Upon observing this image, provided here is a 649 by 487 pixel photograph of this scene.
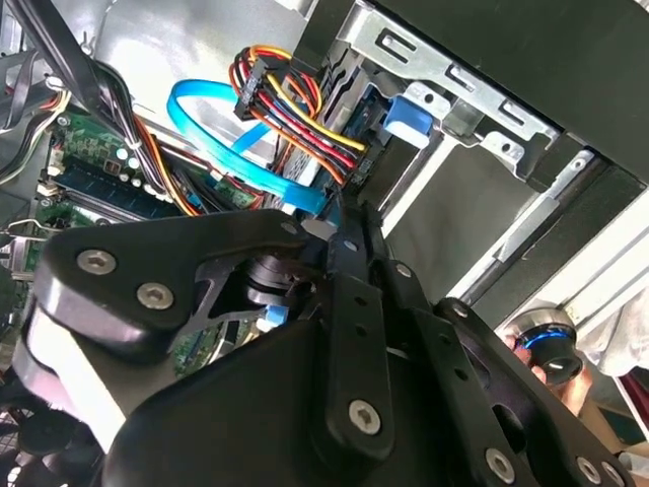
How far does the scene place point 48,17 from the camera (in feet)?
0.494

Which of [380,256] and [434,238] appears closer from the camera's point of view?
[380,256]

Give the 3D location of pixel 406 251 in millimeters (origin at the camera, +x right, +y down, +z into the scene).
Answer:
(57, 6, 275)

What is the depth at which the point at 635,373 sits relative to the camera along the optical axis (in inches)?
31.86

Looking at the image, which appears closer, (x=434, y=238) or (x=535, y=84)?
(x=535, y=84)

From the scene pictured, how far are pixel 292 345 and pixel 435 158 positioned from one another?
0.340 ft

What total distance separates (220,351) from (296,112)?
219 mm

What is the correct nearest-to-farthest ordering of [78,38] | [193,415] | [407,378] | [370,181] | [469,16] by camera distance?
[193,415] → [407,378] → [469,16] → [370,181] → [78,38]

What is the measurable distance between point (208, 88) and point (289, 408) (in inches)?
5.74

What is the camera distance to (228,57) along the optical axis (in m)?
0.275

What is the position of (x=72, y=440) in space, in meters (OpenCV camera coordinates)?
(-0.206, 0.164, 0.328)

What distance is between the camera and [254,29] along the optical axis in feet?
0.873

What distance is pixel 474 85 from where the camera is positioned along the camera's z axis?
12.5 centimetres

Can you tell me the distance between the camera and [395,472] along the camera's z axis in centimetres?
6.4

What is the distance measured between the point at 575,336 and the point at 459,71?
15.00 inches

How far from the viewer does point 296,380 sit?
7.1 cm

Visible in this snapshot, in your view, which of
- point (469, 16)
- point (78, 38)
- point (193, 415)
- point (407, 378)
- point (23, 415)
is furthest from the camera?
point (23, 415)

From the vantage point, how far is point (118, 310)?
0.212 feet

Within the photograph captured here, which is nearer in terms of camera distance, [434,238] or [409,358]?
[409,358]

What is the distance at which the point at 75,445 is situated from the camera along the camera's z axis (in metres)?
0.326

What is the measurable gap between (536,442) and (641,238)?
0.381 meters

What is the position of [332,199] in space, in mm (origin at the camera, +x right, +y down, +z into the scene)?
(4, -16, 155)

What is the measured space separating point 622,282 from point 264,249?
43.5cm
